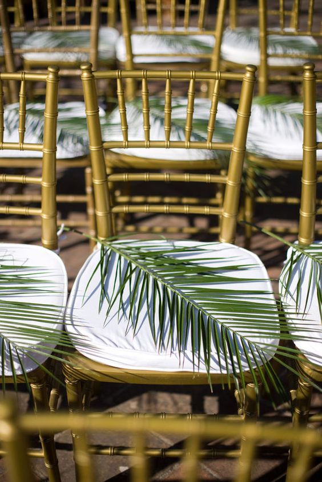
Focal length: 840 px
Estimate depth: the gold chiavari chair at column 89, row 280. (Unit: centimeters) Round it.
163 cm.

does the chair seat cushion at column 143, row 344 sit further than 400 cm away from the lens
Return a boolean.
False

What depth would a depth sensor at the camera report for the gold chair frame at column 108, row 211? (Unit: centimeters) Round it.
176 cm.

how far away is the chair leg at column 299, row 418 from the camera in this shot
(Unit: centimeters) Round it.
158 cm.

